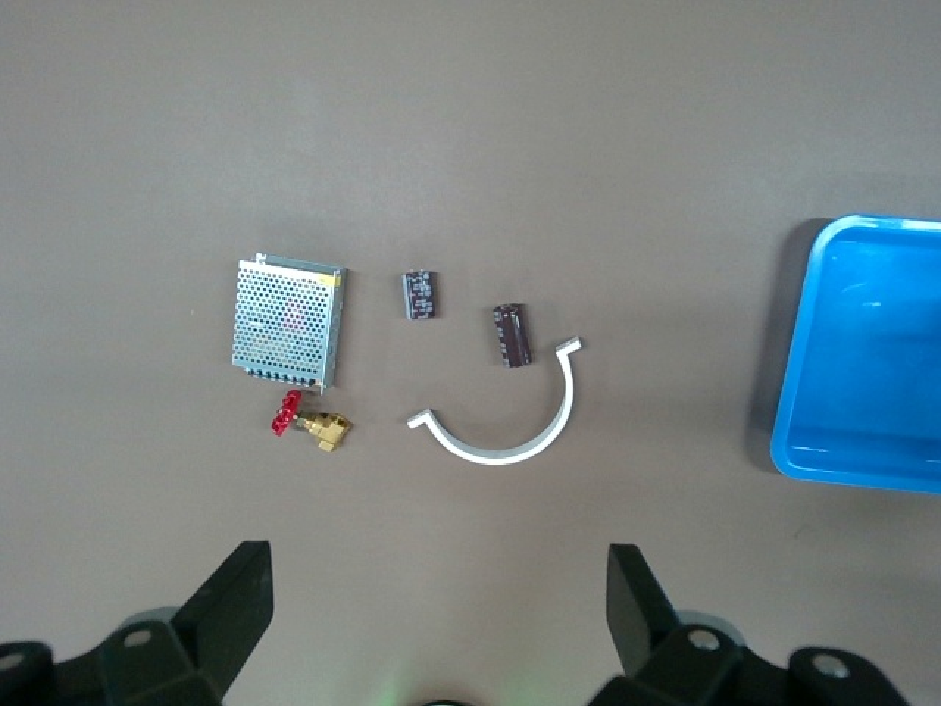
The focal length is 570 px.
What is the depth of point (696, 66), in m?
0.534
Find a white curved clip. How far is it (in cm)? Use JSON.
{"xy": [491, 456], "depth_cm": 61.2}
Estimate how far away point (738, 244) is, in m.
0.564
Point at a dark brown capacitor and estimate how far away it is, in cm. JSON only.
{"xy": [507, 315], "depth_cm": 57.2}
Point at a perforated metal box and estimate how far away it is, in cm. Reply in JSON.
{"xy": [288, 300], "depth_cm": 57.1}
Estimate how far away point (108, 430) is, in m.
0.653
